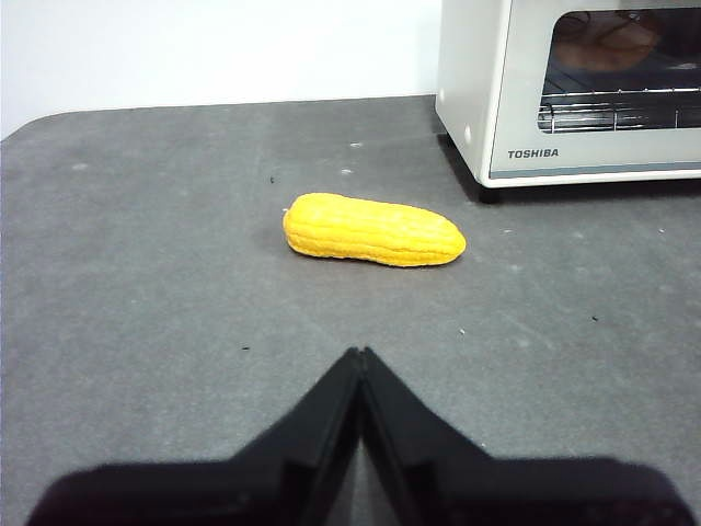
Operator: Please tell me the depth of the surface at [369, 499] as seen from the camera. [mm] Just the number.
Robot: 220
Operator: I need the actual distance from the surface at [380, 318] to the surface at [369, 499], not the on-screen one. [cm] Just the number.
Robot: 12.1
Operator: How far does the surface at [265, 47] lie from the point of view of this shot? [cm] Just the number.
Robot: 68.6
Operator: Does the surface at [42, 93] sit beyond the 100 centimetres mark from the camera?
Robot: nope
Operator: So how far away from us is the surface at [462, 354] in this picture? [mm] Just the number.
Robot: 290
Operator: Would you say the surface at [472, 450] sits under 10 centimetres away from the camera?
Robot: yep
